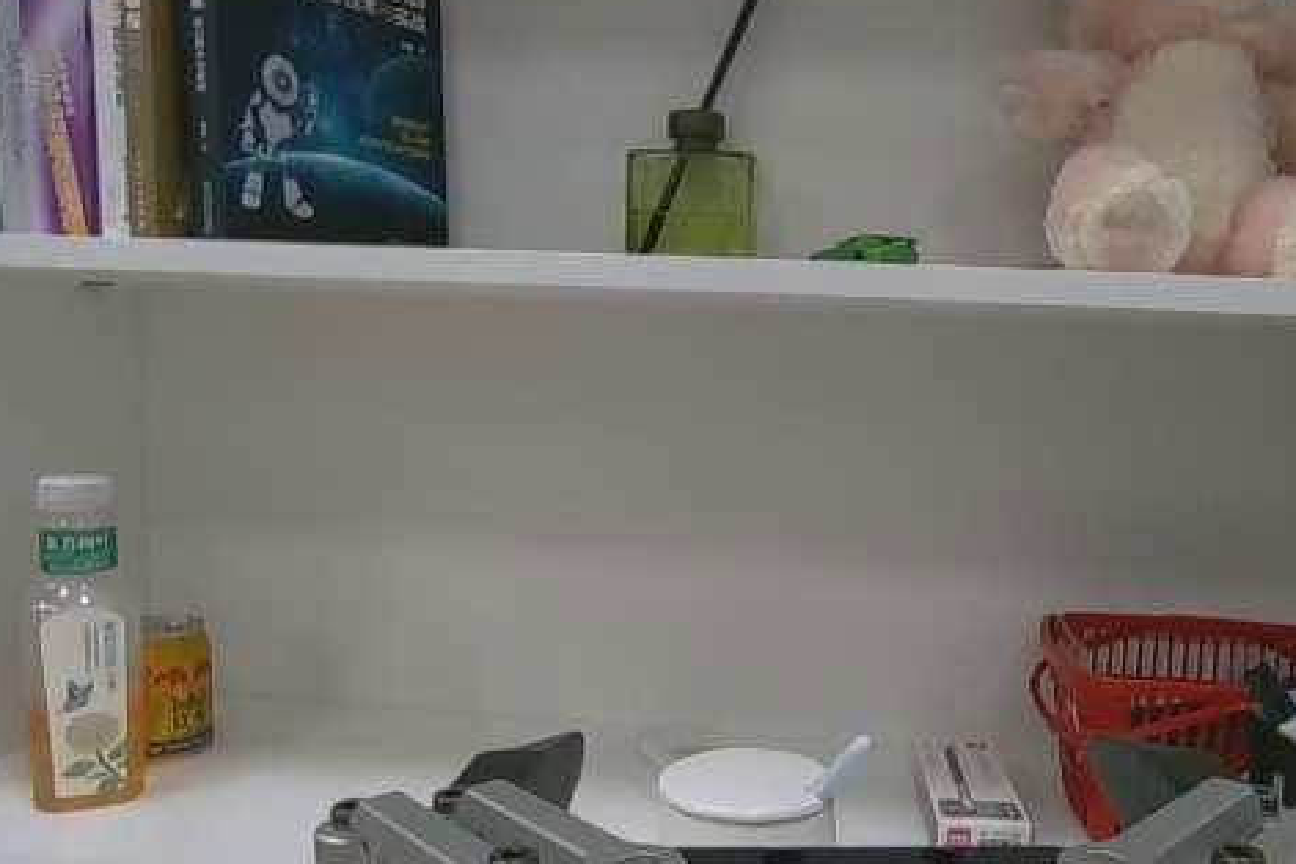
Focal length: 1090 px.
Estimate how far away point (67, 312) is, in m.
0.774
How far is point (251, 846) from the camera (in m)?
0.634
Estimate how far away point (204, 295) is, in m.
0.753
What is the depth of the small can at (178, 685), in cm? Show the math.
Physical size ≈ 9.6 cm
Edge pixels: (175, 614), (182, 751)
Size in pixels = √((182 - 175)² + (751 - 614)²) = 137 px
Depth = focal length × physical size / size in pixels = 1090 × 9.6 / 137 = 76.4 cm
